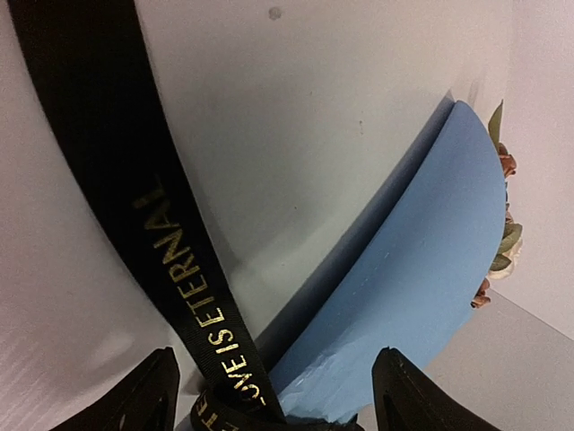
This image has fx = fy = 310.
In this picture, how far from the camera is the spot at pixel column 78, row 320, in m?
0.070 meters.
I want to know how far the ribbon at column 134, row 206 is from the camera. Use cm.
7.0 centimeters.
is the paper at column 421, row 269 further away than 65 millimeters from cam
Yes.
